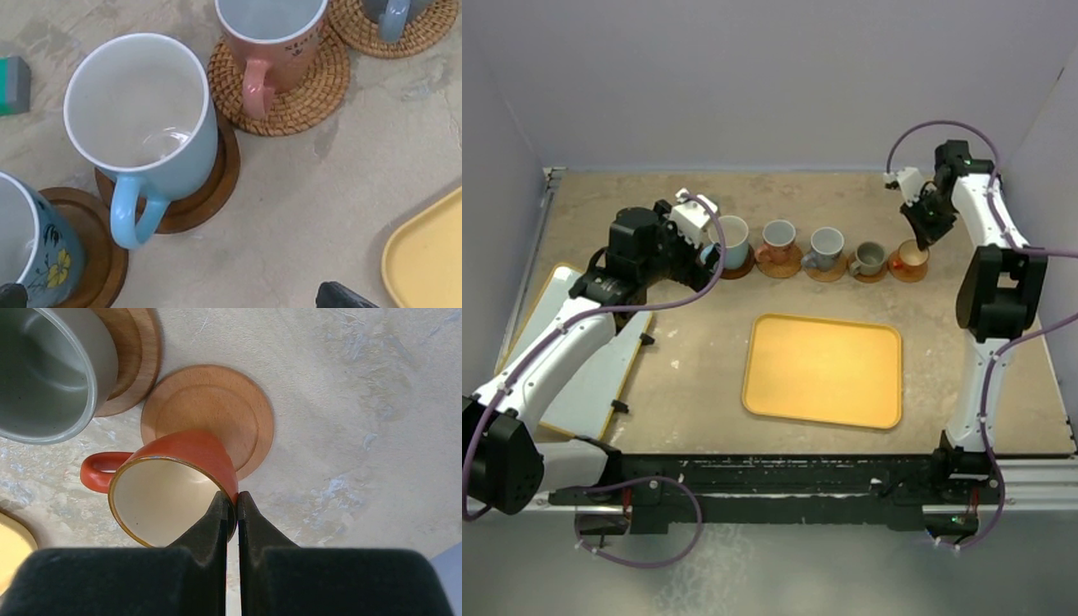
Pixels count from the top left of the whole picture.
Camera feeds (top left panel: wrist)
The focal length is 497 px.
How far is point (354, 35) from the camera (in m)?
0.375
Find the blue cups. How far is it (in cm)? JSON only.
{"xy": [139, 111], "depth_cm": 33.2}
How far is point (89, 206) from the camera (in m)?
0.367
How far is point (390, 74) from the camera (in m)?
0.367
